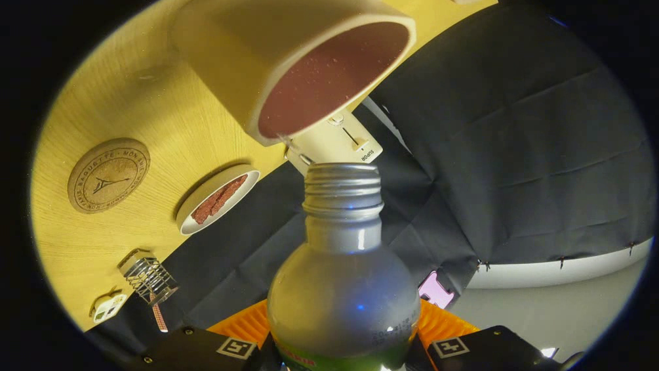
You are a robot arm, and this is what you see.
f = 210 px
measured depth of the point at (498,228)	86 cm
the point at (225,232) or the point at (406,178) in front	The point at (225,232)
the point at (341,253) camera depth	7 cm
the point at (239,305)/the point at (188,97) closer to camera	The point at (188,97)
the point at (437,254) depth	91 cm
range the point at (188,97) to the point at (225,232)	53 cm
3D distance between the point at (498,228) and the point at (239,305)	124 cm
